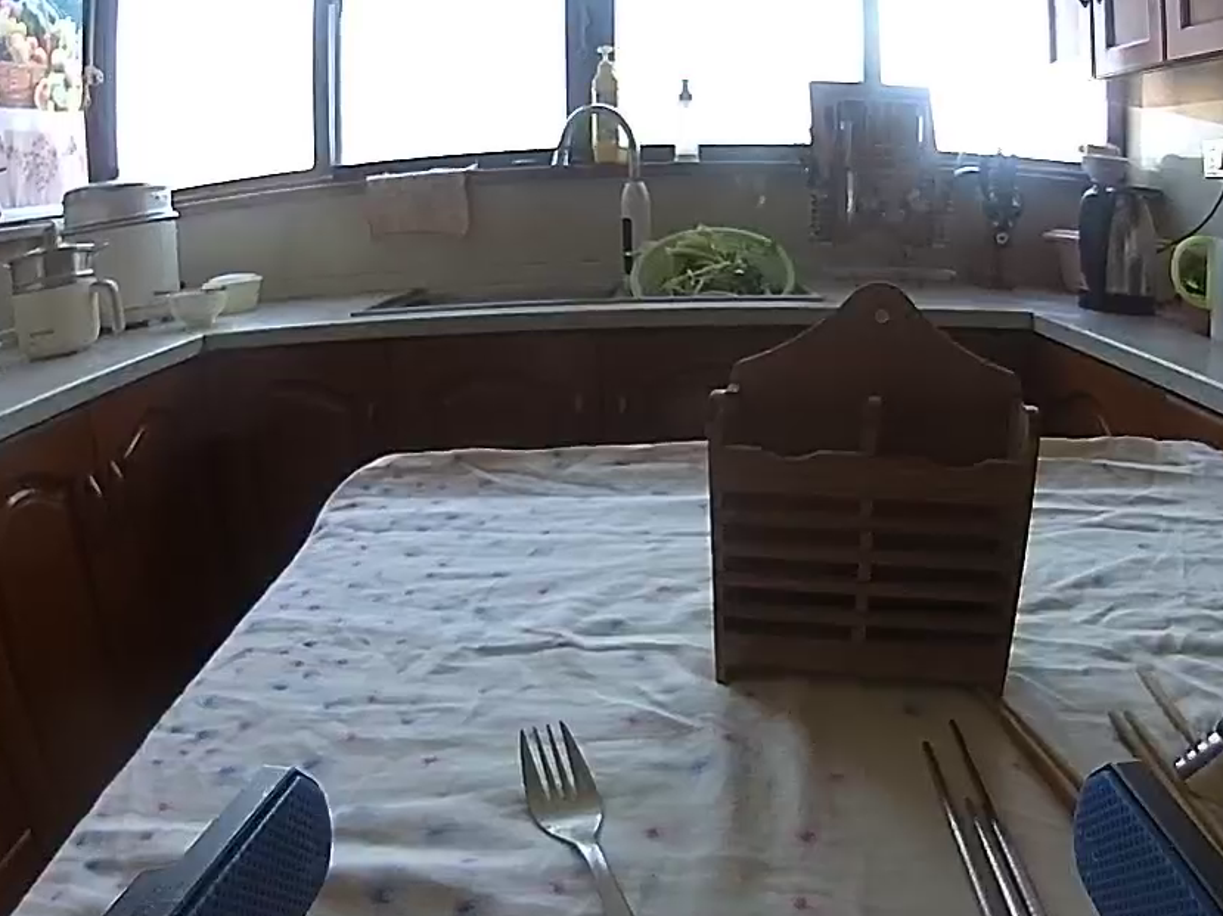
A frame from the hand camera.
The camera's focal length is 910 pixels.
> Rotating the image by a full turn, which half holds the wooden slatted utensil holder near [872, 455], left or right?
Right.
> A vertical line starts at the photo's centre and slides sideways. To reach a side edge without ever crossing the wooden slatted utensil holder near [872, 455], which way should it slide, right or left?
Left.
